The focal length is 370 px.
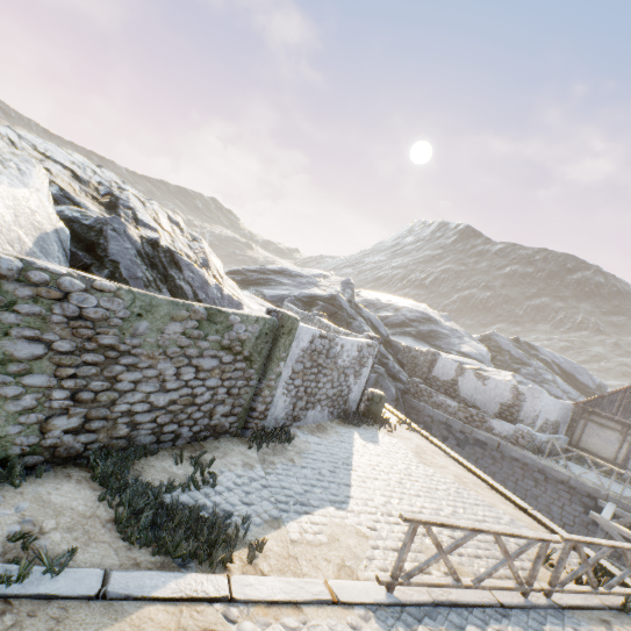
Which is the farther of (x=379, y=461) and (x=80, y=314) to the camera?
(x=379, y=461)

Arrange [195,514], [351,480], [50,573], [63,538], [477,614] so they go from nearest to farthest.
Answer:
1. [50,573]
2. [63,538]
3. [195,514]
4. [477,614]
5. [351,480]

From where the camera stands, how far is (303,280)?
3128 cm

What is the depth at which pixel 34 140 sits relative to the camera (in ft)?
47.2

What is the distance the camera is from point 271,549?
5456mm

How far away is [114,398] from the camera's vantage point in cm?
606

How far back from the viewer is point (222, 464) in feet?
24.3

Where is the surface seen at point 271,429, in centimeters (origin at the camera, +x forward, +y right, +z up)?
(997, -120, -312)

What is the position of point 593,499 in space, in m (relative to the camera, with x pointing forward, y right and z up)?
(16.58, 12.27, -8.17)

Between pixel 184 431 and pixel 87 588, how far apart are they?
12.4 feet

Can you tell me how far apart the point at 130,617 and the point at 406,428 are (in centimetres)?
1281

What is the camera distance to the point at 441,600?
5.58 metres

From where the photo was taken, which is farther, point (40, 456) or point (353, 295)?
point (353, 295)

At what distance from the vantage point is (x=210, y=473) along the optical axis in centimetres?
675

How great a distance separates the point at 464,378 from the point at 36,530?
862 inches

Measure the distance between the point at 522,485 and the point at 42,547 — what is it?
20.2m

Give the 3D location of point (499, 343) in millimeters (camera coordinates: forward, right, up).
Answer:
(41234, 20052, -3182)

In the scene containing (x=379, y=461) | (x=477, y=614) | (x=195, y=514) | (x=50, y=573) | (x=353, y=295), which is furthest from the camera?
(x=353, y=295)

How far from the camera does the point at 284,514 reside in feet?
21.1

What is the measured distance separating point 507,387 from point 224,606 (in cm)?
2026

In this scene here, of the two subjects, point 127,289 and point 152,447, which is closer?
point 127,289

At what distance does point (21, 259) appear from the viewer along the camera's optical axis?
459cm

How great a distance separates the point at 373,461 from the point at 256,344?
16.2ft
